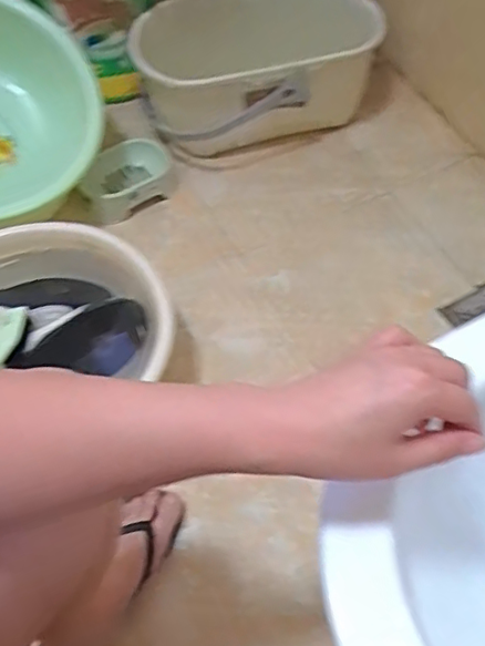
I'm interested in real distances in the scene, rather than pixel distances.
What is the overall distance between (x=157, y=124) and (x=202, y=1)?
212 mm

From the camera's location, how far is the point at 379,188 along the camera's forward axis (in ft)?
3.480

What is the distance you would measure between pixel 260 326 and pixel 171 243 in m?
0.219

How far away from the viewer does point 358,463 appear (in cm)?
32.8

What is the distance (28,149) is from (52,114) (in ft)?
0.230

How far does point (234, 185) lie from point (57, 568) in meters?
0.797

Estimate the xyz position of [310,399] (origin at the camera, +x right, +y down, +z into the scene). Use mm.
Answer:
(37, 42, 340)

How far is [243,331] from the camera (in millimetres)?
953

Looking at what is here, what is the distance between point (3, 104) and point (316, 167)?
1.715ft

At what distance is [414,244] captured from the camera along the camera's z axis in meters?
0.997

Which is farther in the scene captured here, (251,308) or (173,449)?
(251,308)

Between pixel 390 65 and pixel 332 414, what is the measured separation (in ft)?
3.331

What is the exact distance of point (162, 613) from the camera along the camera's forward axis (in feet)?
2.377

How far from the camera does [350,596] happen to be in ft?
1.233

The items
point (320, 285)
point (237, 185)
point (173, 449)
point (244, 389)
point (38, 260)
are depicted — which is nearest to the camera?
point (173, 449)

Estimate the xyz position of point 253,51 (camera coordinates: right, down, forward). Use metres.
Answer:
(0.019, -0.460, 1.080)

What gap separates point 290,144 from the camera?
43.56 inches

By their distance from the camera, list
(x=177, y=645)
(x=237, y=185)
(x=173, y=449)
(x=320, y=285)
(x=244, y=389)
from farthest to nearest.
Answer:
(x=237, y=185), (x=320, y=285), (x=177, y=645), (x=244, y=389), (x=173, y=449)

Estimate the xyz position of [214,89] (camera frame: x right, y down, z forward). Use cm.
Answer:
(-4.2, -35.8, 97.7)

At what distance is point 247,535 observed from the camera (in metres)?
0.772

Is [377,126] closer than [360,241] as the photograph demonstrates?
No

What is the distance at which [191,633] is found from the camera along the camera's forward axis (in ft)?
2.349

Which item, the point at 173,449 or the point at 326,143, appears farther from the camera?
the point at 326,143
